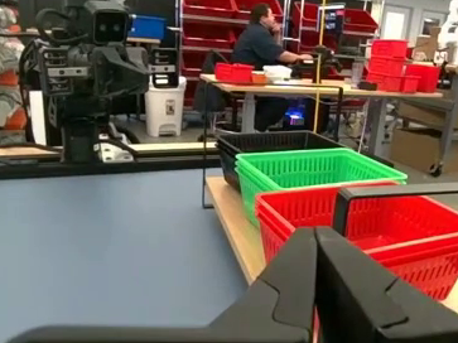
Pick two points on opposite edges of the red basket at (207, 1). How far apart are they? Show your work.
Physical size ~ 47.1 cm
Edge pixels: (184, 0), (233, 4)
Size in the image = sqrt((233 - 184)**2 + (4 - 0)**2) = 49 px
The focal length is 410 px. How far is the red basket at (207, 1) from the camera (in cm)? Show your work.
Distance = focal length * physical size / size in the image = 410 * 47.1 / 49 = 394.1 cm
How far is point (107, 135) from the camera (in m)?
0.707
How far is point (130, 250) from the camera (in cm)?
45.4
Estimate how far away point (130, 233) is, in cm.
48.7
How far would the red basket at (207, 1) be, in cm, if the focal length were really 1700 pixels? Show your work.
Distance = focal length * physical size / size in the image = 1700 * 47.1 / 49 = 1634.1 cm
